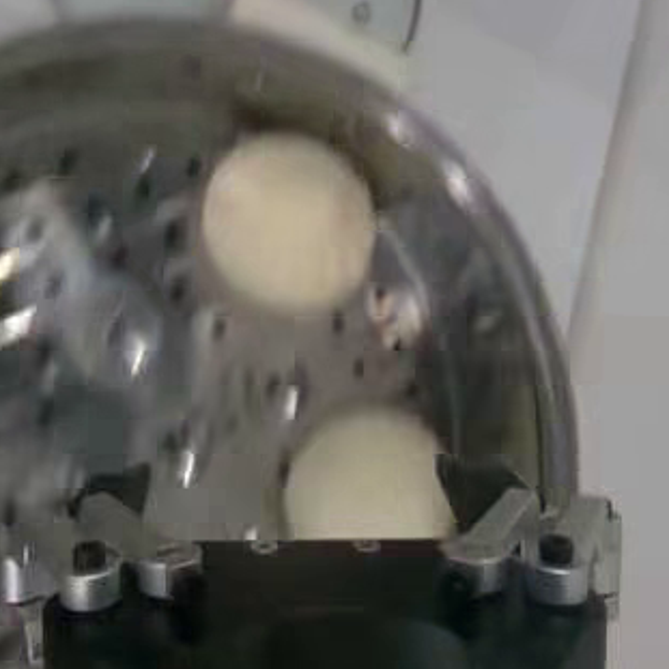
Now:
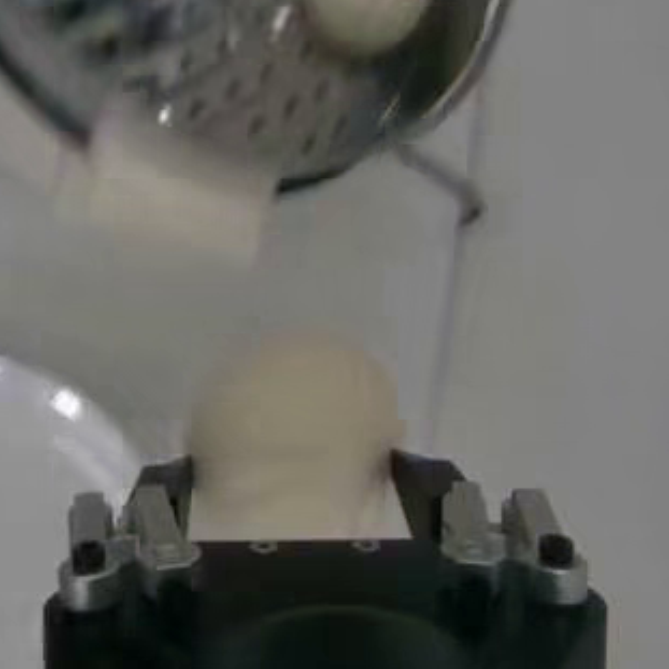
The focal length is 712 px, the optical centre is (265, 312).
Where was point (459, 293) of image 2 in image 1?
out of view
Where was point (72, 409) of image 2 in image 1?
out of view
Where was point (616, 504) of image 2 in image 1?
out of view
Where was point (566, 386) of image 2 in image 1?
out of view
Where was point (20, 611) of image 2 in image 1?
out of view
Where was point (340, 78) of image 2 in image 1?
hidden
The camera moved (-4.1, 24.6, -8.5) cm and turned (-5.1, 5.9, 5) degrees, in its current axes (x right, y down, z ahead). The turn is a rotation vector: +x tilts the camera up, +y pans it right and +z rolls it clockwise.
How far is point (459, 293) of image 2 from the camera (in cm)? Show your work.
Match in image 1: out of view, so can't triangulate
Estimated depth ≈ 61.6 cm
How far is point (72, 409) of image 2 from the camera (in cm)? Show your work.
Match in image 1: out of view, so can't triangulate
Estimated depth ≈ 45.1 cm
